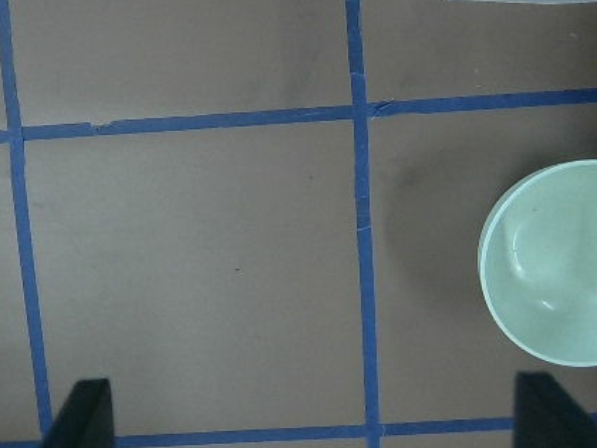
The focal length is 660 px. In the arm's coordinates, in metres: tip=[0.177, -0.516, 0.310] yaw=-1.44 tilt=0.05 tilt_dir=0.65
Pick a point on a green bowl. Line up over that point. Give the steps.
Green bowl: at (587, 243)
Spot straight below the gripper: (290, 204)
Offset right in the picture ≈ 0.209 m
Offset up in the picture ≈ -0.031 m
Picture right, in the arm's axes = (cos(yaw), sin(yaw)) = (cos(-1.44), sin(-1.44)) = (0.130, -0.991)
Picture up, in the arm's axes = (-sin(yaw), cos(yaw)) = (0.991, 0.130)
Move = offset right × picture right + offset up × picture up = 0.209 × (0.130, -0.991) + (-0.031) × (0.991, 0.130) = (-0.004, -0.211) m
Goal = tip + move = (0.177, -0.516) + (-0.004, -0.211) = (0.173, -0.727) m
Distance to move = √((-0.004)² + (-0.211)²) = 0.211 m
Lined up before the move (within 0.02 m)? 0.211 ≥ 0.02, so no
